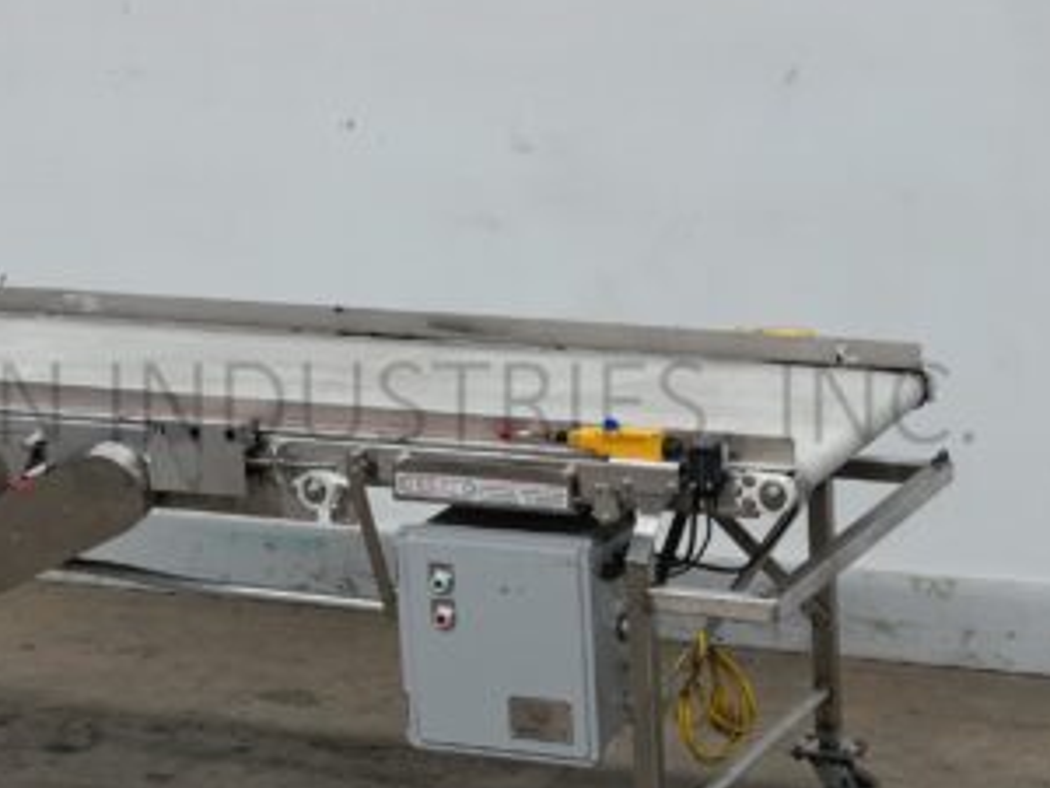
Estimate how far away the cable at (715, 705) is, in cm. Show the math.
Opposite edges: (706, 629), (706, 765)
Physical size: about 22.1 cm
Size in pixels = 765 - 629 = 136 px
Focal length: about 3790 px
Depth = focal length * physical size / size in pixels = 3790 * 22.1 / 136 = 615.9 cm
